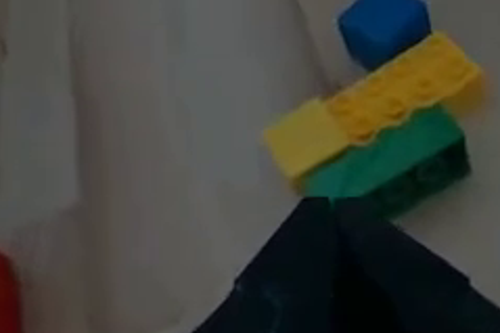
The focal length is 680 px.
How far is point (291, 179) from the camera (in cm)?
27.6
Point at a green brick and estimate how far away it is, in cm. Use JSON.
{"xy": [411, 164], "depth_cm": 26.1}
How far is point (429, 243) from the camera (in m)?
0.274
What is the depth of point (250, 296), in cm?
7.2
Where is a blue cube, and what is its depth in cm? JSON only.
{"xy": [385, 19], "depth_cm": 30.6}
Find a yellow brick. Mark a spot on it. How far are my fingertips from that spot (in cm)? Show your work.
Where the fingertips would meet: pixel (336, 224), depth ≈ 10.9 cm
Yellow brick: pixel (427, 76), depth ≈ 29.4 cm
Forward = object depth - fingertip depth = 29.4 - 10.9 = 18.5 cm
Right of the fingertips ≈ 5.7 cm
Down from the fingertips ≈ -3.2 cm
Total distance = √(forward² + right² + down²) = √(18.5² + 5.7² + (-3.2)²) = 19.6 cm
